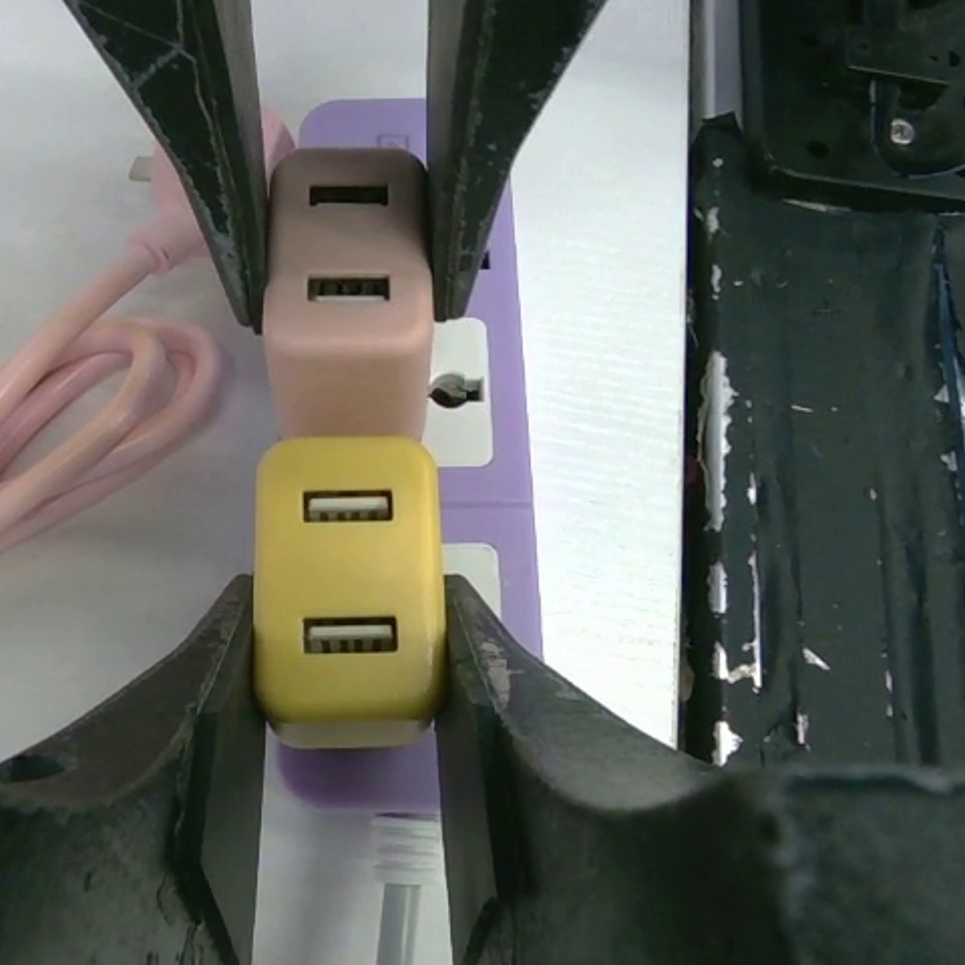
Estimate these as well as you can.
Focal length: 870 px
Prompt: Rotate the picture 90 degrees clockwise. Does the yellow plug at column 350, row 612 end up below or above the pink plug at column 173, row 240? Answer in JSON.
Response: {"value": "below"}

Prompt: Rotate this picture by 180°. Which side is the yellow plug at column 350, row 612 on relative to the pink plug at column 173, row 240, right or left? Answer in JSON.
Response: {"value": "left"}

